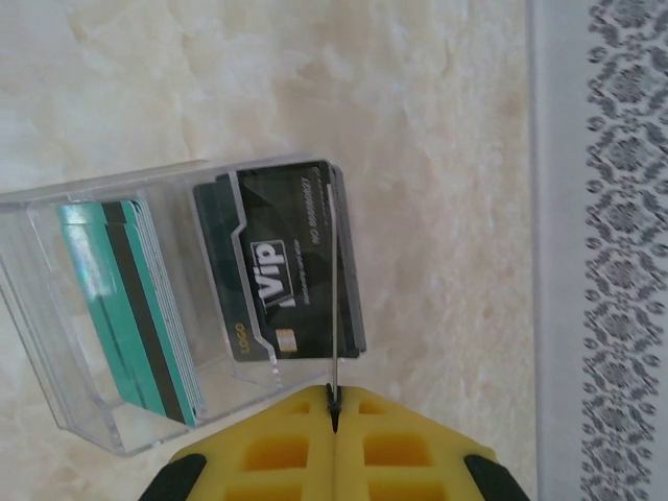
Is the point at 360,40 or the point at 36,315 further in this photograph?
the point at 360,40

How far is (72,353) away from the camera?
181 millimetres

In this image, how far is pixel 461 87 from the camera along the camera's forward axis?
0.319 meters

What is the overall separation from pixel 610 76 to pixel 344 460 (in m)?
0.428

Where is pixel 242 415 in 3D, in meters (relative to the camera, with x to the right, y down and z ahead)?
(-0.054, 0.095, 0.241)

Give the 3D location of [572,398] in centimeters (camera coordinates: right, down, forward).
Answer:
(28.7, 17.3, 49.0)

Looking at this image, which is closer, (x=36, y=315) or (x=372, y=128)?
(x=36, y=315)

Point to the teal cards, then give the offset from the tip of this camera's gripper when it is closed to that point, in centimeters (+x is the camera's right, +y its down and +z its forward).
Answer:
(115, 303), offset (-8.7, -1.6, 6.7)

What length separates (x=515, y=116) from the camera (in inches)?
14.59

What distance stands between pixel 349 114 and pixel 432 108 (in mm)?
80

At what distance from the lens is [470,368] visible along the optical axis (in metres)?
0.385

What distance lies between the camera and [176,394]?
162mm

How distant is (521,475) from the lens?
1.595 ft

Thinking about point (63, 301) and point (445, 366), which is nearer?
point (63, 301)

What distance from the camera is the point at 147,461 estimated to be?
0.210m

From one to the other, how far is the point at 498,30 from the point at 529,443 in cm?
45.0

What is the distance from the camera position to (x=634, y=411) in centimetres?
43.9

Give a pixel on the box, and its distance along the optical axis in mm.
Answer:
(31, 303), 170 mm

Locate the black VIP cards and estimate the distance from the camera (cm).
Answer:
(277,271), 17.6 cm

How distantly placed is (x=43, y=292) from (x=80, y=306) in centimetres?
1.5
